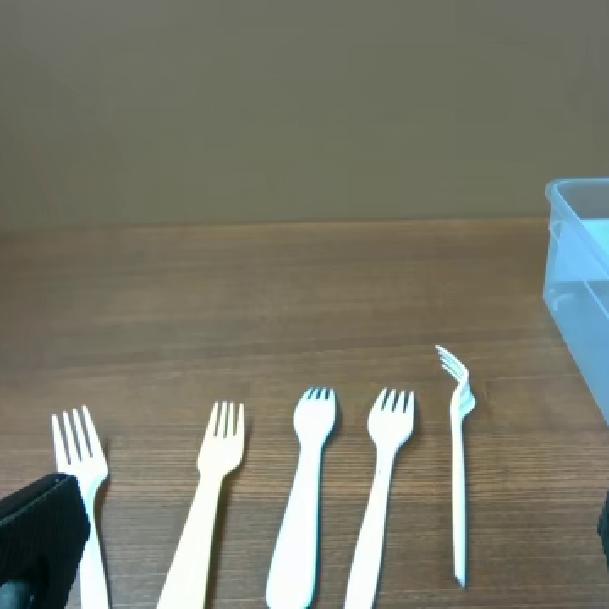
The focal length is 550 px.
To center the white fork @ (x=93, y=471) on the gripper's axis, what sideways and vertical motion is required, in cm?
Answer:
Left: 15 centimeters and down: 16 centimeters
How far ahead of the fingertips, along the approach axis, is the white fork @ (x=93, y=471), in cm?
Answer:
17 centimeters
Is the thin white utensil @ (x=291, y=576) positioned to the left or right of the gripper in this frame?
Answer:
Left
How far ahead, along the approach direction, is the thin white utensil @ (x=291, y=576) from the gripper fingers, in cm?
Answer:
11 centimeters
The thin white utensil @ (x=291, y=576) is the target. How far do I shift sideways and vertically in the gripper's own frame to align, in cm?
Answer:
Left: 3 centimeters and down: 16 centimeters
